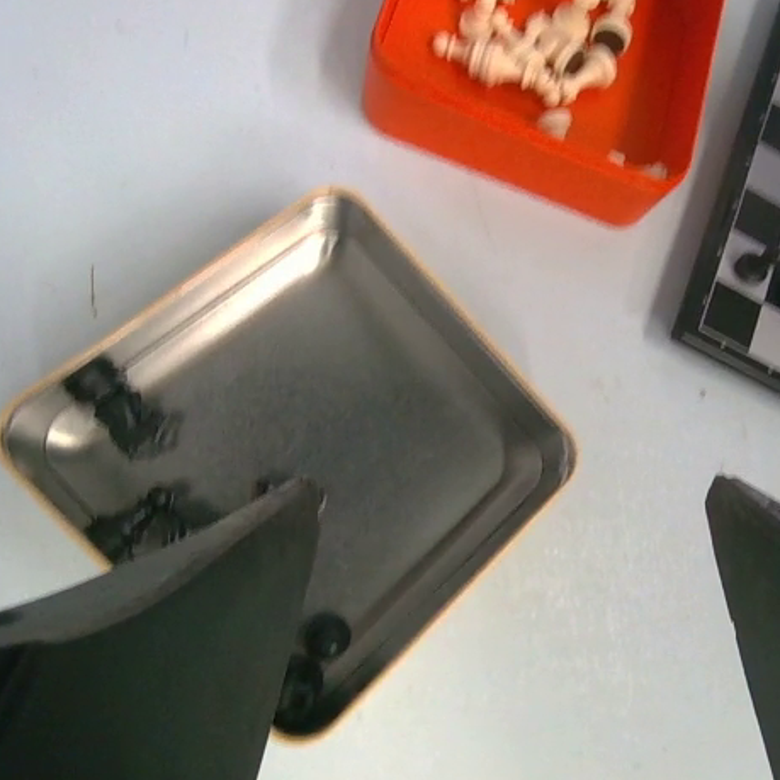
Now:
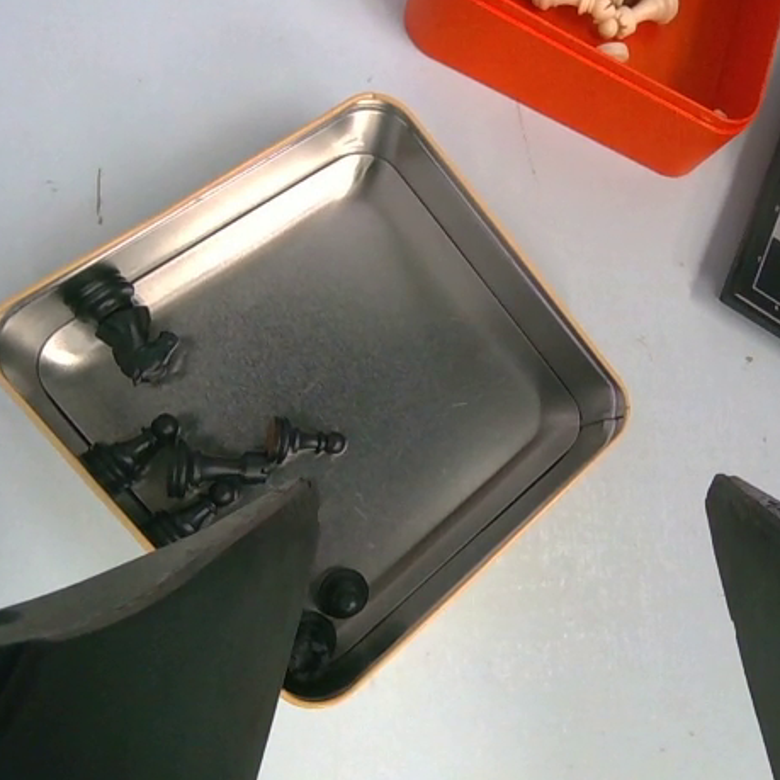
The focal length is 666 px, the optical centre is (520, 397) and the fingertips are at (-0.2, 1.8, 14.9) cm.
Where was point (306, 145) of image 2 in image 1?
[275, 235]
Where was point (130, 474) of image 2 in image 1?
[129, 542]
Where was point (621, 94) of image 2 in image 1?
[562, 163]
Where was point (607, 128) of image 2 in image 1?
[555, 190]
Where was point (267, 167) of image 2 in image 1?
[239, 258]
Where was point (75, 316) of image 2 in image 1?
[75, 401]
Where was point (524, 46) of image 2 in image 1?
[471, 128]
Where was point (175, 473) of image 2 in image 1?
[170, 539]
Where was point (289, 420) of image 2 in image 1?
[271, 481]
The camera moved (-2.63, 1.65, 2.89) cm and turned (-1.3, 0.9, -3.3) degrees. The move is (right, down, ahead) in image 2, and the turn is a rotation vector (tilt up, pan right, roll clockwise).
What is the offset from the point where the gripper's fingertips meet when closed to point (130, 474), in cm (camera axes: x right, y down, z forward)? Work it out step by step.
Same point in image 1: (129, 542)
Lens distortion: small
Corrected for the turn = (129, 542) rotated by (1.3, -0.9, 3.3) degrees = (109, 504)
Shift in y = 504 - 474 = 30 px
Pixels from centre = 504 - 397 = 107 px
Depth = (focal length * move down - pixels from centre * move ahead) / shift = (666 * 1.65 - 107 * 2.89) / 30 = (1098.9 - 309.23) / 30 = 789.67 / 30 = 26.3 cm
Right of the camera: about -15.6 cm
Down from the camera: about 3.1 cm
Offset = (right, down, depth) - fingertips = (-15.6, 3.1, 26.3) - (-0.2, 1.8, 14.9) = (-15.4, 1.3, 11.4) cm
Between the fingers? no
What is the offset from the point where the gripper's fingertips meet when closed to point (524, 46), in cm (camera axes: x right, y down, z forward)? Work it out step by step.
Same point in image 1: (471, 128)
Lens distortion: small
Corrected for the turn = (471, 128) rotated by (1.3, -0.9, 3.3) degrees = (476, 107)
Shift in y = 107 - 46 = 61 px
Pixels from centre = 107 - 397 = -290 px
Depth = (focal length * move down - pixels from centre * move ahead) / shift = (666 * 1.65 - (-290) * 2.89) / 61 = (1098.9 - (-838.1)) / 61 = 1937 / 61 = 31.8 cm
Right of the camera = (x - centre x) * depth / focal length = (524 - 520) * 31.8 / 666 = 0.2 cm
Down from the camera = (y - centre y) * depth / focal length = (46 - 397) * 31.8 / 666 = -16.8 cm
Offset = (right, down, depth) - fingertips = (0.2, -16.8, 31.8) - (-0.2, 1.8, 14.9) = (0.4, -18.6, 16.9) cm
Between the fingers? no
